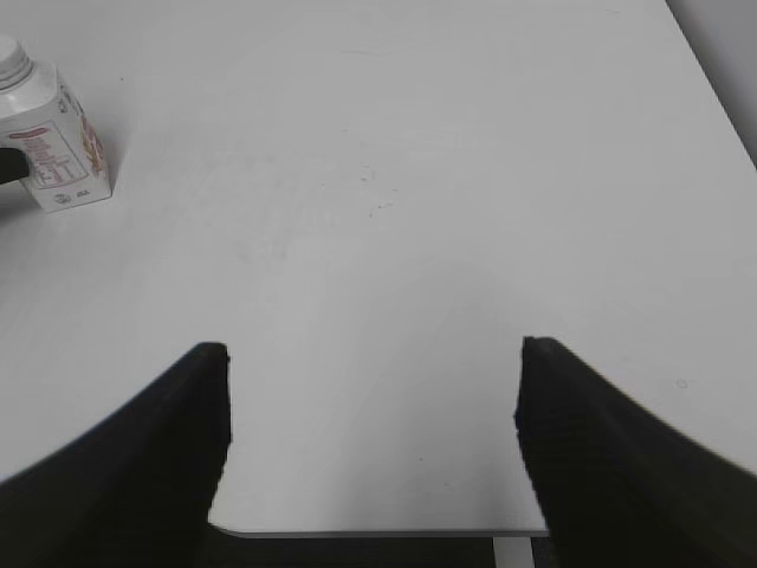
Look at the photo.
1. Test item: indicate whether the bottle located at column 47, row 142 is located left or right of the gripper.
[A] right
[B] left
B
2. Give the along-axis distance from the fingertip plane to the bottle located at column 47, row 142.
[A] 53.7 centimeters
[B] 16.4 centimeters
[C] 9.0 centimeters
[D] 29.6 centimeters
D
